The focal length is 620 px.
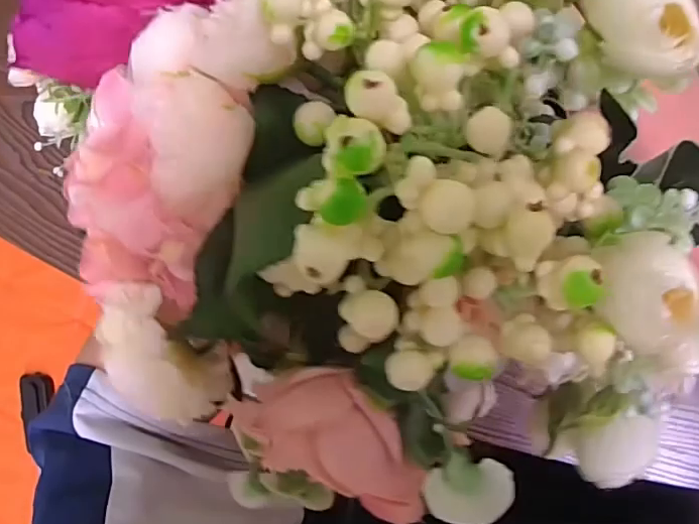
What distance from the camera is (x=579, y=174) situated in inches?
4.82

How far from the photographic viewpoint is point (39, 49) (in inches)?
6.81

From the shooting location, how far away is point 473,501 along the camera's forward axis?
13.9cm

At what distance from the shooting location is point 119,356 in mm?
151

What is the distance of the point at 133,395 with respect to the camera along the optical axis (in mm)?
154

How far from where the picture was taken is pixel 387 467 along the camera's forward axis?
143 millimetres
